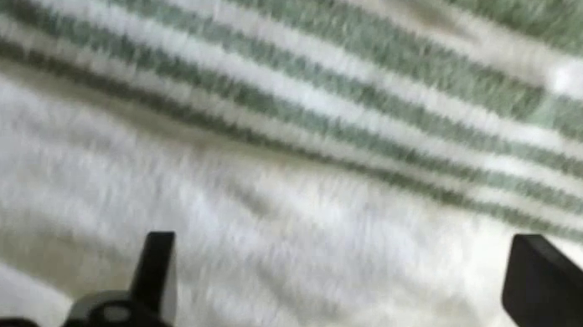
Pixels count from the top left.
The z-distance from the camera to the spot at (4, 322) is 102 mm.
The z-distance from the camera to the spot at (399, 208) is 205 mm.
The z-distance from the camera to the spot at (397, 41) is 176 mm.
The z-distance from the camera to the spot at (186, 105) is 166 mm.
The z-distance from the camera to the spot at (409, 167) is 198 mm.
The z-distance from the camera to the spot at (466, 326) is 242 mm.
